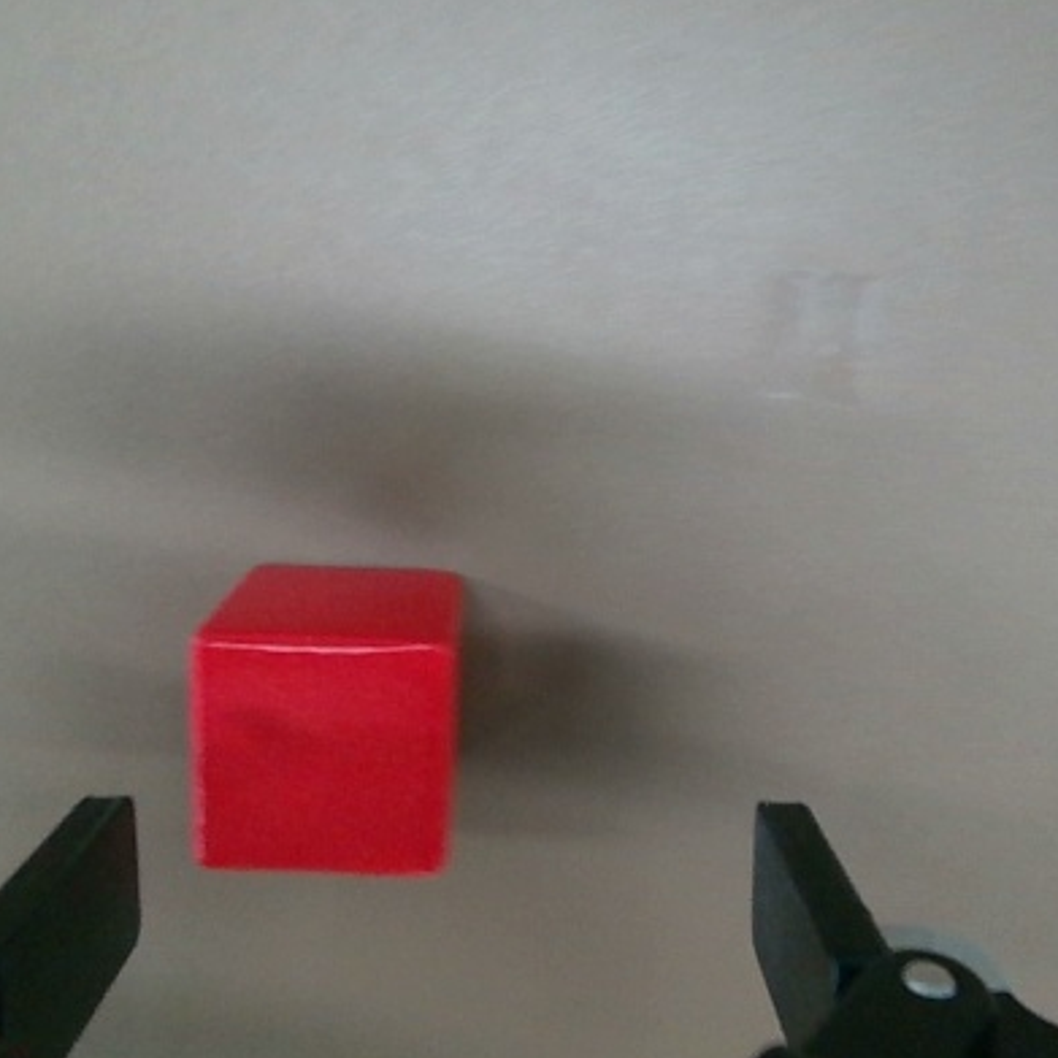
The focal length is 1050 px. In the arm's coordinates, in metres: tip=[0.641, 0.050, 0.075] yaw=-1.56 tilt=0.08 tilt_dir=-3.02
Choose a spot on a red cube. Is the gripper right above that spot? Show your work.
Red cube: pixel (328, 715)
Going straight down, the gripper lands at: (454, 766)
Offset right in the image ≈ -0.022 m
Offset up in the image ≈ 0.010 m
Image right, in the arm's axes = (cos(yaw), sin(yaw)) = (cos(-1.56), sin(-1.56)) = (0.011, -1.000)
Image up, in the arm's axes = (-sin(yaw), cos(yaw)) = (1.000, 0.011)
Move = offset right * image right + offset up * image up = -0.022 * (0.011, -1.000) + 0.010 * (1.000, 0.011) = (0.010, 0.022) m
New position = tip + move = (0.641, 0.050) + (0.010, 0.022) = (0.651, 0.072) m
Distance to move = sqrt(0.010^2 + 0.022^2) = 0.024 m
Lined up (within 0.02 m)? 0.024 >= 0.02, so no
